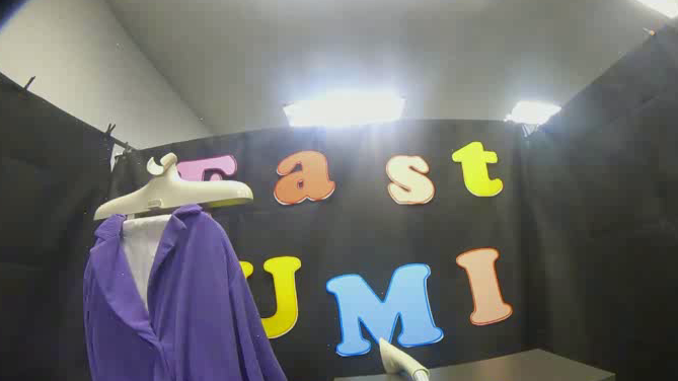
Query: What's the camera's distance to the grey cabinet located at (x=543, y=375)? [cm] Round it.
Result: Approximately 46 centimeters
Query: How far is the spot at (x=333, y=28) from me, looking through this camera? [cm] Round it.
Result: Approximately 244 centimeters
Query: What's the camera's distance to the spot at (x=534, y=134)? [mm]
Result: Approximately 1227 millimeters
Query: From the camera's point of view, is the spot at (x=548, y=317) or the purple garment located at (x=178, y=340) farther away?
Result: The spot at (x=548, y=317)
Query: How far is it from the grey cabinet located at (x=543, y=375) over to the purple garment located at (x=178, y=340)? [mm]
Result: Approximately 689 millimeters
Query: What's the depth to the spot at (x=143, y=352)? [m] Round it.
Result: Approximately 0.44 meters
